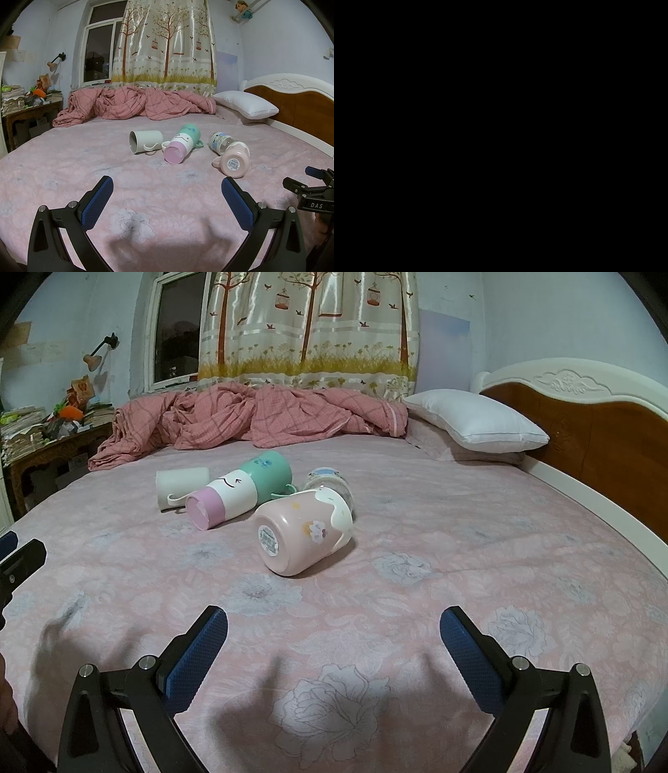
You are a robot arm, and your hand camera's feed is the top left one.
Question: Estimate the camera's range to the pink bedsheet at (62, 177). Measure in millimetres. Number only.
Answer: 268

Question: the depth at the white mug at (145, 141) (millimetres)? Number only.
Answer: 439

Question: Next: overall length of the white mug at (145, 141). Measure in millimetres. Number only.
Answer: 131

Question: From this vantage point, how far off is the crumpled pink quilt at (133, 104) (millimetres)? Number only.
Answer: 1037

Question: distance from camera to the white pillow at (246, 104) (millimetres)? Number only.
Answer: 850

